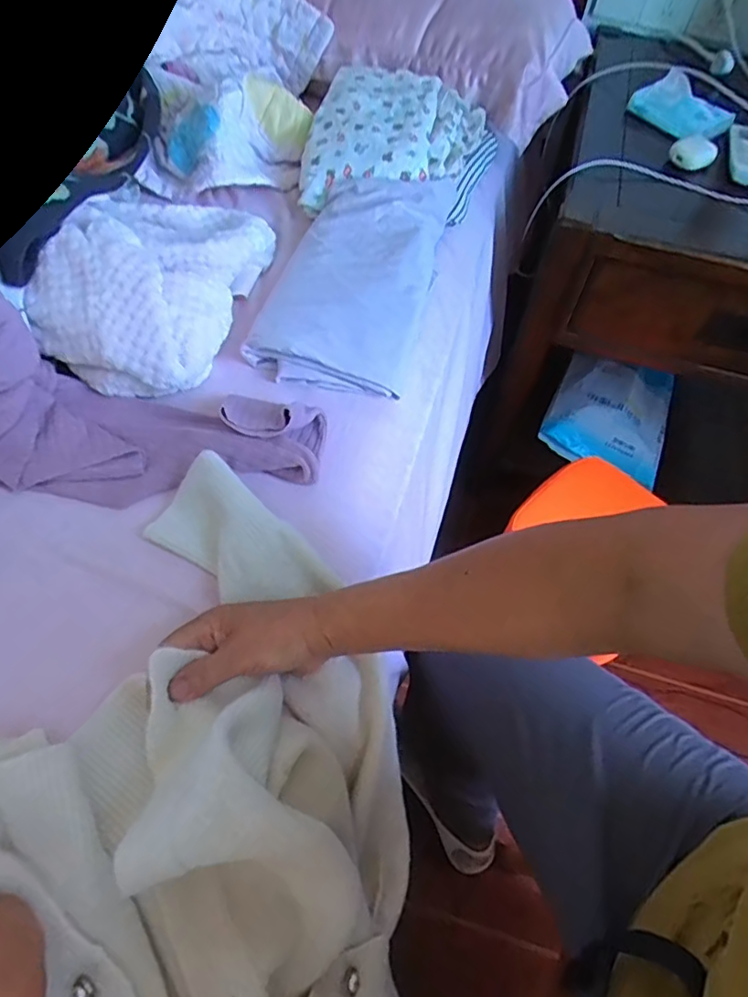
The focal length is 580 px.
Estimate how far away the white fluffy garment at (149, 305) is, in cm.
57.5
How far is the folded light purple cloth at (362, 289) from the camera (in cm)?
64.3
